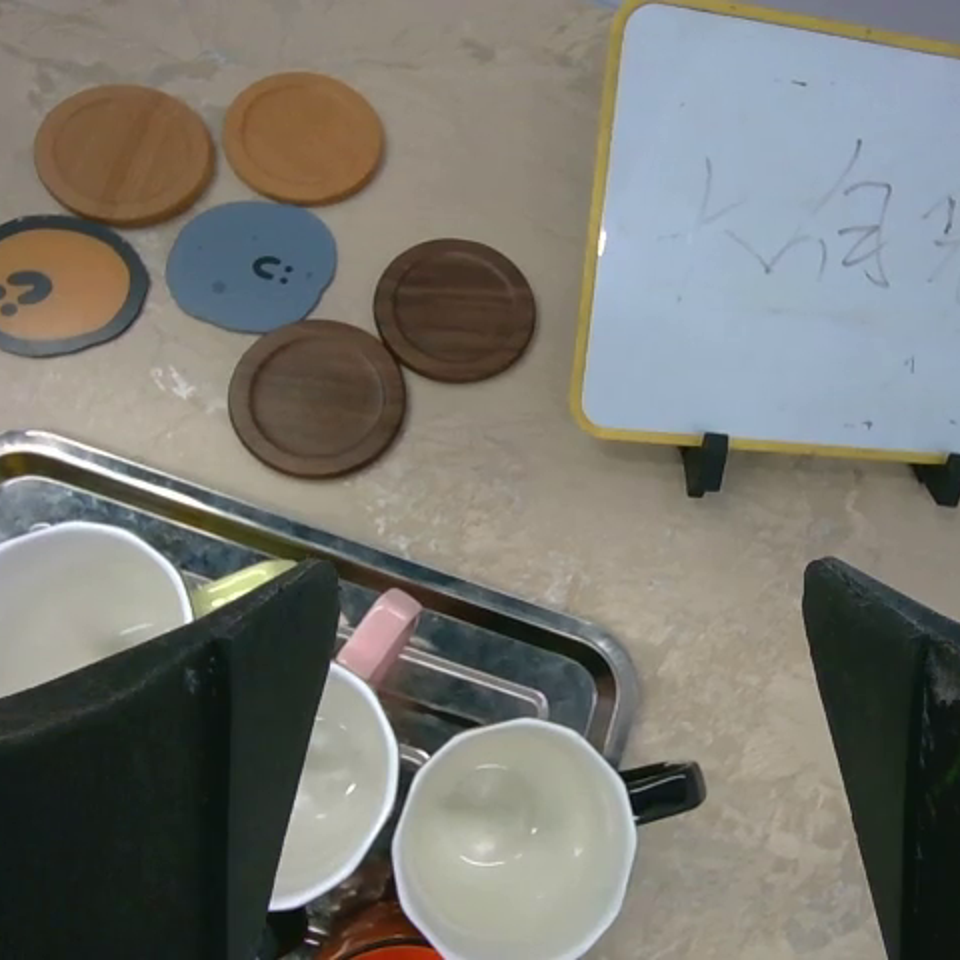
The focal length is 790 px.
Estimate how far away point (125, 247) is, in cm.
42.2
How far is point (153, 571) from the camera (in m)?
0.280
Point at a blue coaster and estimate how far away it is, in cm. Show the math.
Location: (249, 265)
Edge pixels: (167, 268), (335, 268)
Apparent size = 335 - 167 = 168 px
True size ≈ 8.9 cm
Distance = focal length × true size / apparent size = 790 × 8.9 / 168 = 41.9 cm
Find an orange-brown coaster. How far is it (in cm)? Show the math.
Location: (125, 155)
Edge pixels: (35, 156), (213, 156)
Apparent size = 213 - 35 = 178 px
True size ≈ 9.2 cm
Distance = focal length × true size / apparent size = 790 × 9.2 / 178 = 40.8 cm
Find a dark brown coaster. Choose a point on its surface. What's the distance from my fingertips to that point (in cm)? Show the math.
Where the fingertips would meet: at (569, 574), depth ≈ 15.0 cm
Dark brown coaster: at (453, 299), depth ≈ 44.5 cm
Forward = object depth - fingertip depth = 44.5 - 15.0 = 29.5 cm
Right of the fingertips ≈ -6.8 cm
Down from the fingertips ≈ -12.4 cm
Distance = √(forward² + right² + down²) = √(29.5² + (-6.8)² + (-12.4)²) = 32.7 cm
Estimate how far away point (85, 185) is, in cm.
42.3
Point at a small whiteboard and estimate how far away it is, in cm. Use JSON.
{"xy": [857, 231], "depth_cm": 40.4}
